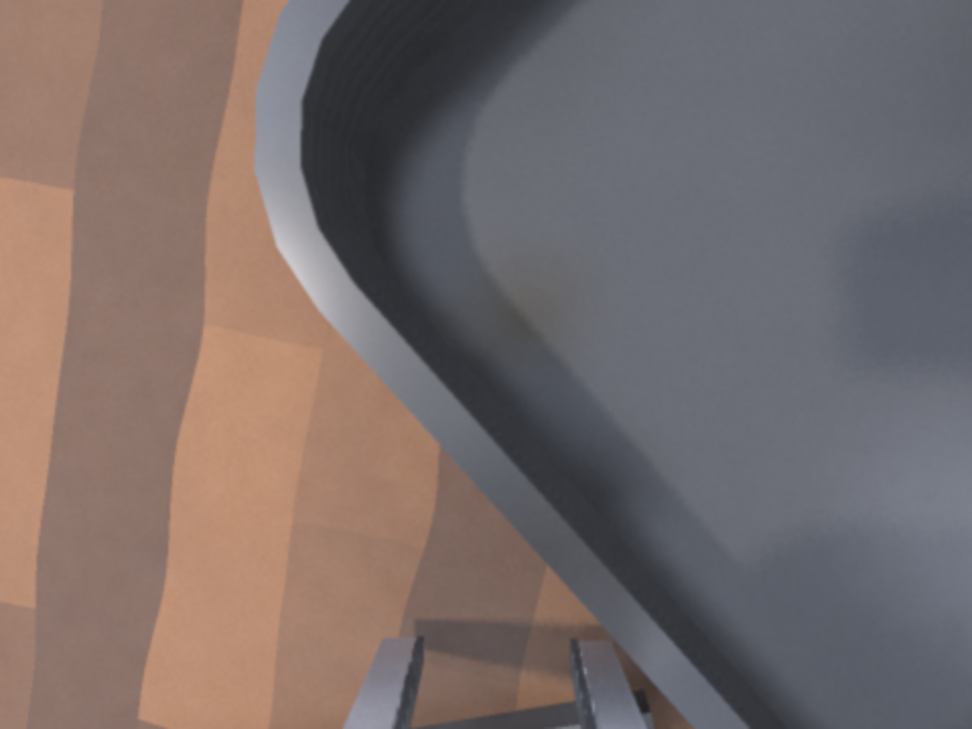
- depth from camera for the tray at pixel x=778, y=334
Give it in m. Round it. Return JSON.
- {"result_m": 0.11}
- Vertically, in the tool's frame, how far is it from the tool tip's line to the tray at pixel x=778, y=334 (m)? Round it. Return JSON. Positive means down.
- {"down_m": -0.06}
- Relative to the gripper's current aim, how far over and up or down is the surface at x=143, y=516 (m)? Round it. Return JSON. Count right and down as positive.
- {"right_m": -0.07, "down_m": -0.02}
